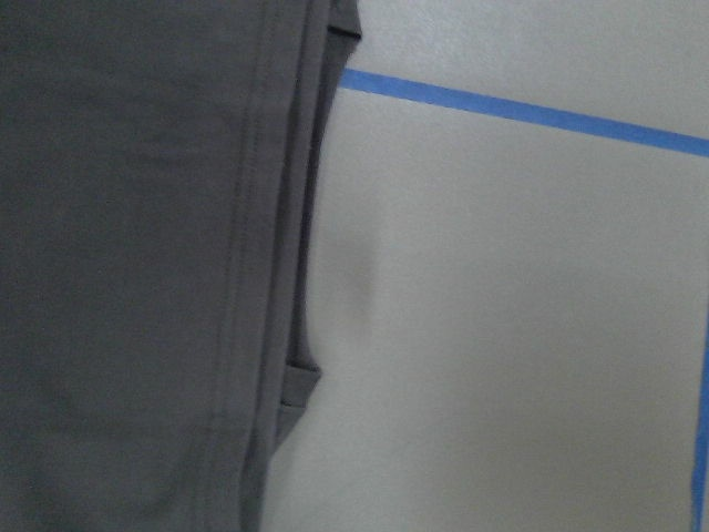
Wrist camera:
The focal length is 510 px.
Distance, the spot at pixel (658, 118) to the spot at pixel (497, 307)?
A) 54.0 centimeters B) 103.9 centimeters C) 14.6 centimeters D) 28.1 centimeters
C) 14.6 centimeters
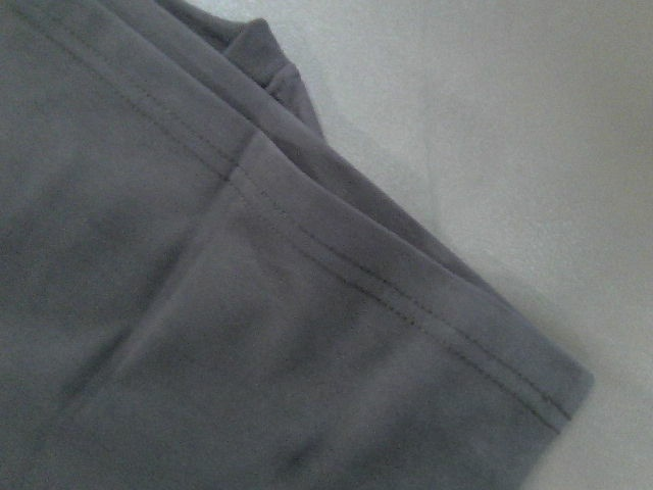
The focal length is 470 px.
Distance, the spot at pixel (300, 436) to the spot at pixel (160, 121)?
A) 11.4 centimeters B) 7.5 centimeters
A) 11.4 centimeters
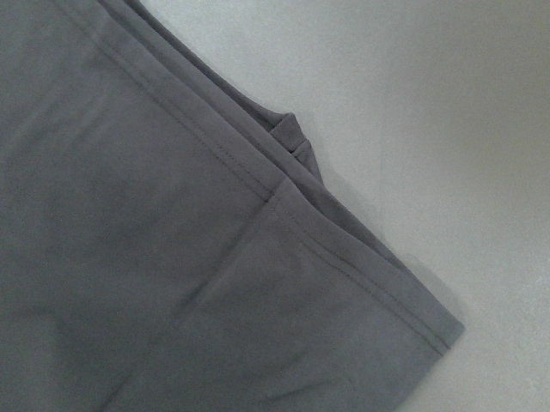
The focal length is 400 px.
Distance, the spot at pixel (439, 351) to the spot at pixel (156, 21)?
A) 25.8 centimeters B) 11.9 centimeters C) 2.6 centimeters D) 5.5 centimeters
A) 25.8 centimeters
